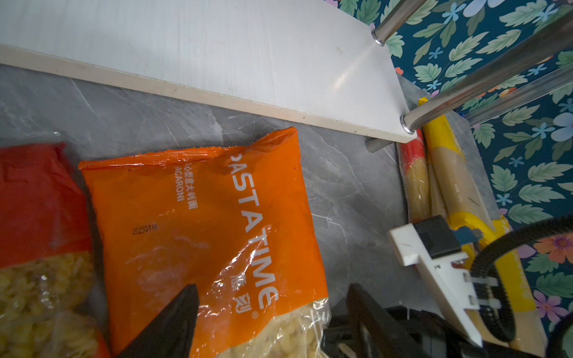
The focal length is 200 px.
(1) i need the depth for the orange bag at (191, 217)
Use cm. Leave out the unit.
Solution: 14.8
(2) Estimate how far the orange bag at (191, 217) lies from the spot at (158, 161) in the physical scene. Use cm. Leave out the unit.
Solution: 6.0
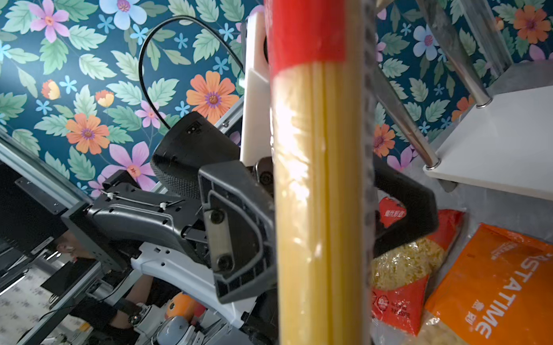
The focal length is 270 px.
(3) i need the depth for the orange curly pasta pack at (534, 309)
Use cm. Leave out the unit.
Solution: 21.5
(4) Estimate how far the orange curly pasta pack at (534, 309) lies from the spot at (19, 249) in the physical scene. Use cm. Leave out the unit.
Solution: 102.6
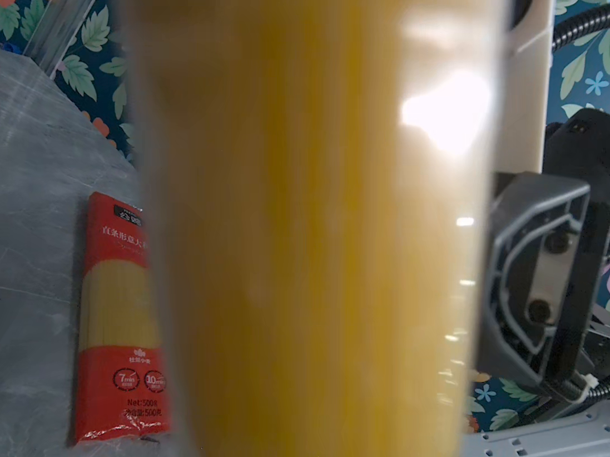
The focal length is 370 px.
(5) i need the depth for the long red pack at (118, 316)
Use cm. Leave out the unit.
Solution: 35.7
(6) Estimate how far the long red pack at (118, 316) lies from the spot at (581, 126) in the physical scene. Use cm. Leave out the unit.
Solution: 38.2
